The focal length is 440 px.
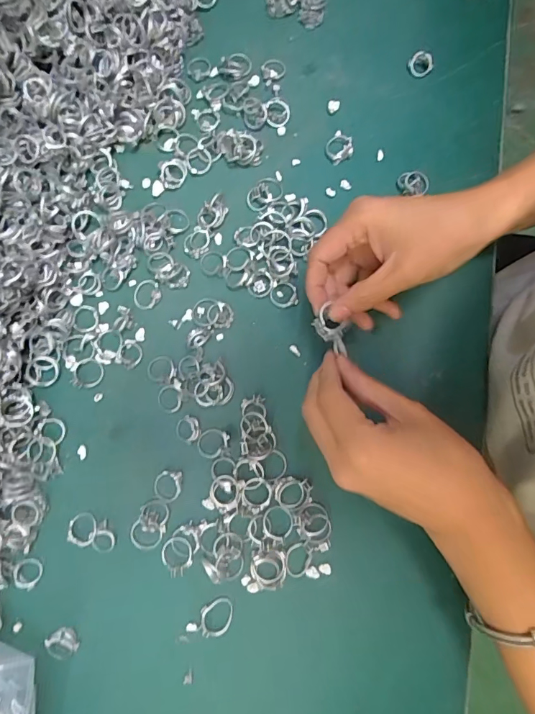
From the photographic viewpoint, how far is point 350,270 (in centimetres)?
30.4

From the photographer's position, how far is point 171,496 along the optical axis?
1.013 ft

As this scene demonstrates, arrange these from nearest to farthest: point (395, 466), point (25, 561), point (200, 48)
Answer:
1. point (395, 466)
2. point (25, 561)
3. point (200, 48)

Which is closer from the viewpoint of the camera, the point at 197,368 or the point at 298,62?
the point at 197,368

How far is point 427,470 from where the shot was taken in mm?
219

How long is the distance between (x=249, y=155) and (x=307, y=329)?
0.152 metres

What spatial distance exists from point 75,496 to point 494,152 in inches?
16.55

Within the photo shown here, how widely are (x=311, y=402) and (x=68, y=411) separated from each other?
0.184m

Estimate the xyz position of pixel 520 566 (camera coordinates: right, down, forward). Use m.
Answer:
(0.134, 0.111, 0.232)

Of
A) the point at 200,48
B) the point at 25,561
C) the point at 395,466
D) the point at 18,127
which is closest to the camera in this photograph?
the point at 395,466

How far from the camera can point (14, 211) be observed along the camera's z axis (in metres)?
0.318

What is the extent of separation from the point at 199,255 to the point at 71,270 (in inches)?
3.86

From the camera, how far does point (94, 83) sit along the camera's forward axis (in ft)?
1.143

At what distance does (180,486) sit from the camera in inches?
12.02

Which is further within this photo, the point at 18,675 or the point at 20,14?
the point at 20,14

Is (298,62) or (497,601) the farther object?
(298,62)

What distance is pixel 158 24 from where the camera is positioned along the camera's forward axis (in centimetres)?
35.1

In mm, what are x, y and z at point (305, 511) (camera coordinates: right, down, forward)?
(27, 107, 304)

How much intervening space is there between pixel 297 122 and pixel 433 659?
41.4cm

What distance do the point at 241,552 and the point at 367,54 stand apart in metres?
0.422

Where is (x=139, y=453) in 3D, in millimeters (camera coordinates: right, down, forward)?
(-92, 69, 317)

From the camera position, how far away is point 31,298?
326 mm

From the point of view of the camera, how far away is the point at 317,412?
0.243 metres
